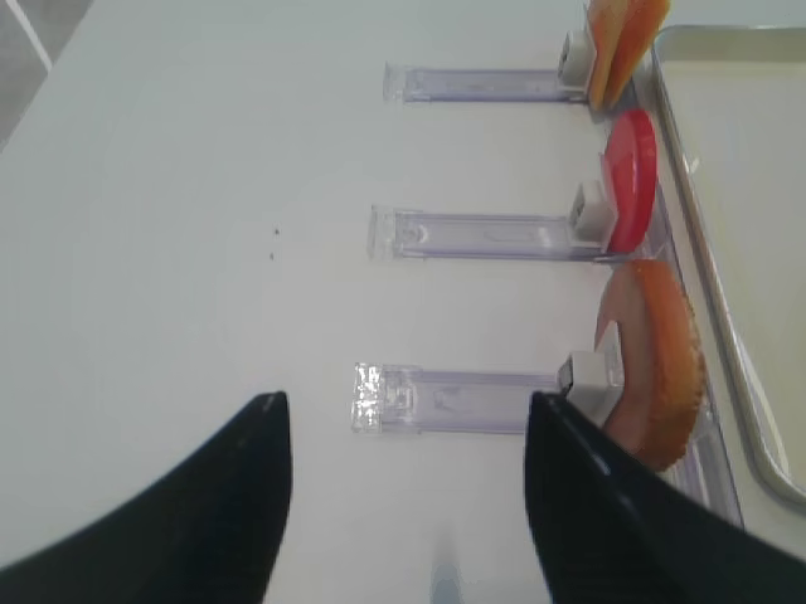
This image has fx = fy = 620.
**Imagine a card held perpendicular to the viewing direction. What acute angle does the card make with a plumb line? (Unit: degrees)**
58

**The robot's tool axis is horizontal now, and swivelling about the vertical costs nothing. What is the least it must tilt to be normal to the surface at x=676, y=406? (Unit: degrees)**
34

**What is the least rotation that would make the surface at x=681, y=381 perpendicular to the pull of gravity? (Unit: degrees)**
33

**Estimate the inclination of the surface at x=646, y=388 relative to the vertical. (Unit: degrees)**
2

